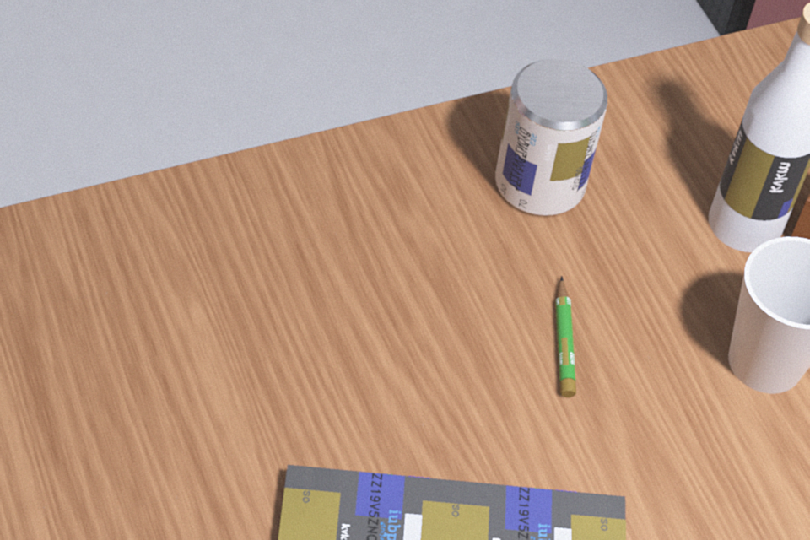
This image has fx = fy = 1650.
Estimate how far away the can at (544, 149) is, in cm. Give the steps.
Real size ≈ 12.6 cm
Edge pixels: (529, 213), (567, 61)
Size in the image = sqrt((567 - 529)^2 + (213 - 61)^2) = 157 px
Depth = focal length * real size / size in the image = 1650 * 12.6 / 157 = 132.4 cm
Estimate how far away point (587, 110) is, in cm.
124.0
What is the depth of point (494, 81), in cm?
263.5
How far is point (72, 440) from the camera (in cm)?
116.2
